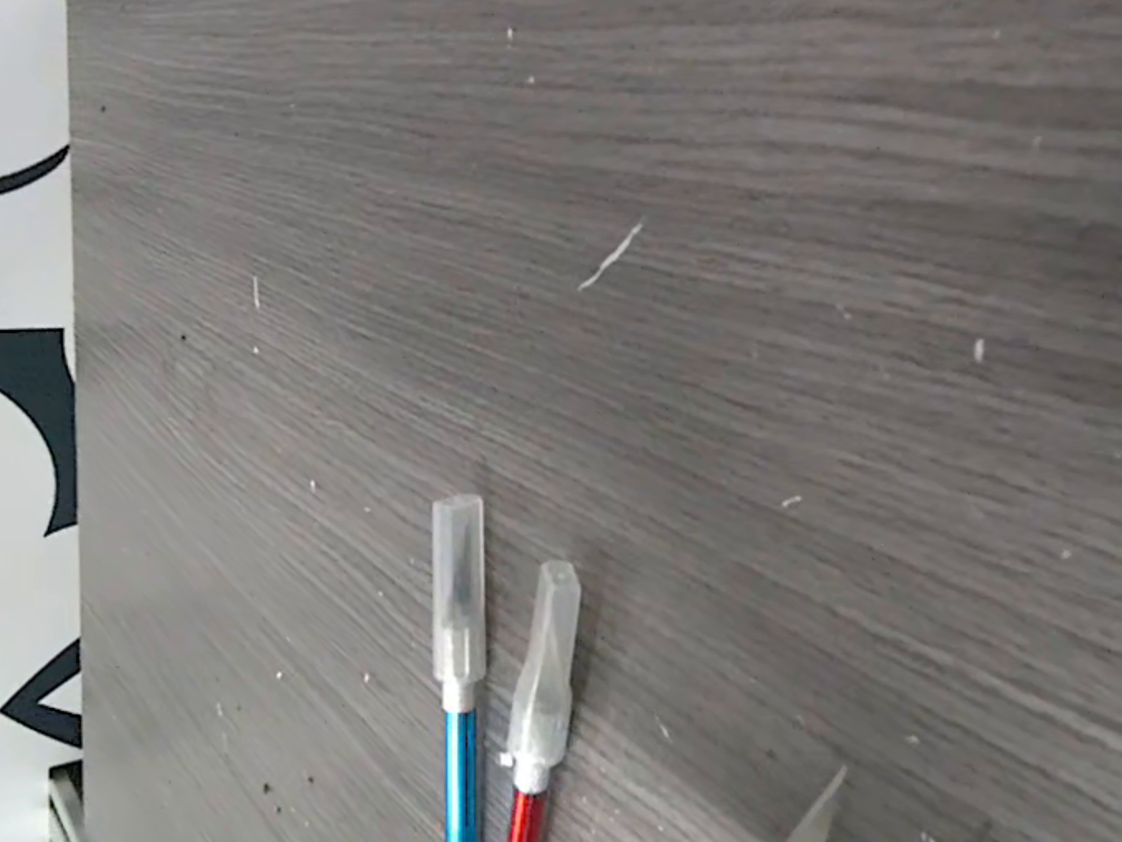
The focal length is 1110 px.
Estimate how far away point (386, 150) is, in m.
0.288
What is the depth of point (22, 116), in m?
0.580
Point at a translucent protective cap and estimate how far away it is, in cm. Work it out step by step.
Location: (544, 685)
Endpoints: (532, 790), (558, 561)
Apparent size = sqrt((558 - 532)**2 + (790 - 561)**2) = 230 px
Actual size ~ 4.9 cm
Depth = focal length * actual size / apparent size = 1110 * 4.9 / 230 = 23.6 cm
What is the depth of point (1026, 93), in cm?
14.8
